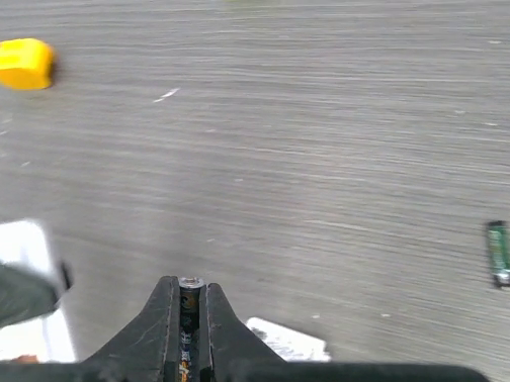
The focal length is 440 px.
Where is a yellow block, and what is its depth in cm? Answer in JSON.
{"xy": [23, 56], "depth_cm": 42.4}
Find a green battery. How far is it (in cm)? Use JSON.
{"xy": [497, 229], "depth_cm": 27.1}
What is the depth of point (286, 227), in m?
0.327
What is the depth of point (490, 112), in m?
0.297
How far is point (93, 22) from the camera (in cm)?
45.6
